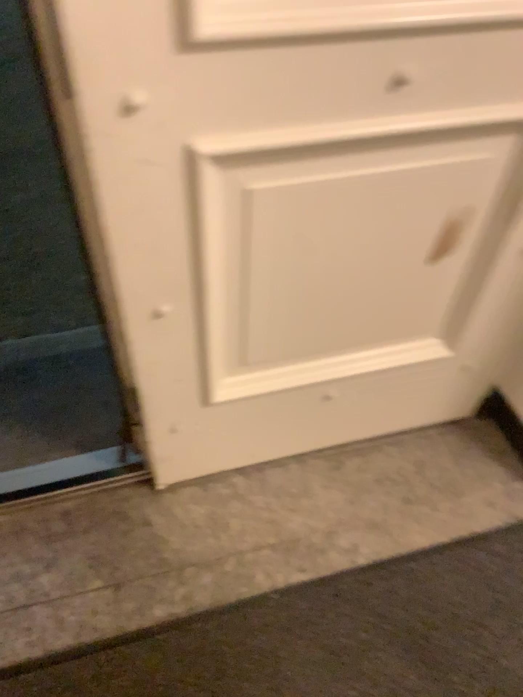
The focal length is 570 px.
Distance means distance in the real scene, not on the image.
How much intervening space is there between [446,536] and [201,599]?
586 millimetres

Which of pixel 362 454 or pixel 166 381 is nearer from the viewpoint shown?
pixel 166 381

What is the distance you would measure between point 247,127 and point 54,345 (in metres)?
1.18

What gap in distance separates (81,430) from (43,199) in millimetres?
1354

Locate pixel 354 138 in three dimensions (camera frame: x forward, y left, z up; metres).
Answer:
(0.84, -0.14, 0.30)

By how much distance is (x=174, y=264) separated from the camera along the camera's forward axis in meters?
0.90

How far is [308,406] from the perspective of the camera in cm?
133

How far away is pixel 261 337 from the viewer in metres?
1.11

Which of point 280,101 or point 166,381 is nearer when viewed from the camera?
point 280,101

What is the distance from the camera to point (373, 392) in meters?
1.37

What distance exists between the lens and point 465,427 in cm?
156

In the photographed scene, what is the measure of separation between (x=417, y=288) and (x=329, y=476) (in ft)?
1.84

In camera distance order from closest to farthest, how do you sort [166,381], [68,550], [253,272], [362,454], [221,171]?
[221,171]
[253,272]
[166,381]
[68,550]
[362,454]

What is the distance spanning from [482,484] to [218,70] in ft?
3.92

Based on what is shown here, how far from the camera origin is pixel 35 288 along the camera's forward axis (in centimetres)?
206

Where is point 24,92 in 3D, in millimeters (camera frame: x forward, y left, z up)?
(3088, 1276, 1345)

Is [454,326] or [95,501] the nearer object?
[454,326]

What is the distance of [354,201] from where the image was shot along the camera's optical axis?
3.02 feet

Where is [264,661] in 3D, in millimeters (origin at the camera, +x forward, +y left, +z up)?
(1146, -8, -643)

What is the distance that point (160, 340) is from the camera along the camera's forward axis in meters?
1.02

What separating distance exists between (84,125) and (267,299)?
0.45 metres

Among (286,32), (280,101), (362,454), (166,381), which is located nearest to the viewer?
(286,32)

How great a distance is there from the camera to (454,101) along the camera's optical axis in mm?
820
